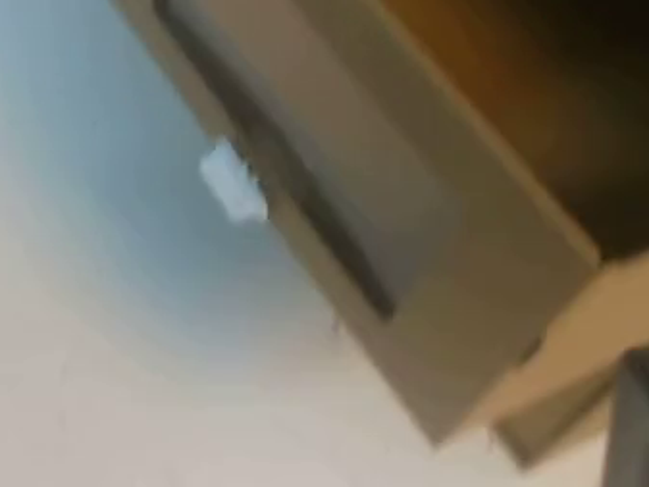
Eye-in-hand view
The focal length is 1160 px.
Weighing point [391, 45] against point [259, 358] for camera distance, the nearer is point [391, 45].
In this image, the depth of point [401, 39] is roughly 0.376 metres.
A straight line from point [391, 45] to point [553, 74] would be 0.223 metres long.
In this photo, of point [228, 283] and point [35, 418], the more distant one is point [228, 283].
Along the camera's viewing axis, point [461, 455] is 0.618 metres out.
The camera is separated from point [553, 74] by 0.581 metres.
